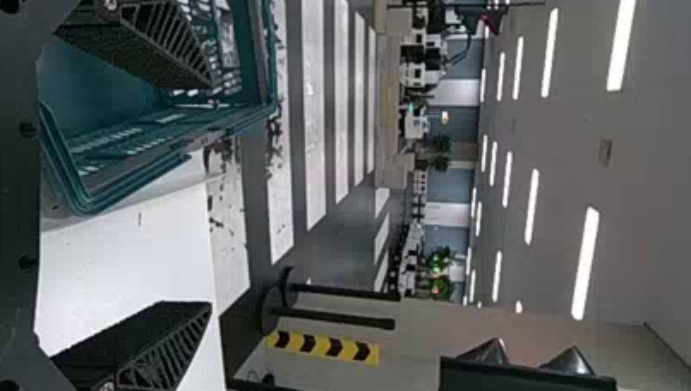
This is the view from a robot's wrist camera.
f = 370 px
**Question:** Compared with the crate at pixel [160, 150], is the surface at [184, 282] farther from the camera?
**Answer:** Yes

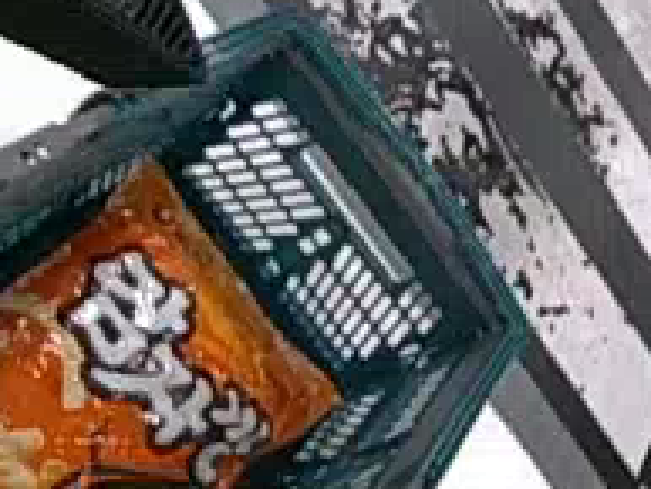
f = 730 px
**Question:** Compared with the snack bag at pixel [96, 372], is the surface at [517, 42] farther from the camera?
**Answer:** Yes

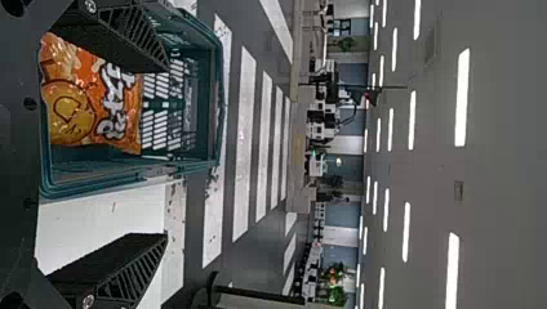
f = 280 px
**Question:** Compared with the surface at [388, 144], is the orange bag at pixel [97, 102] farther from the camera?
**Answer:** No

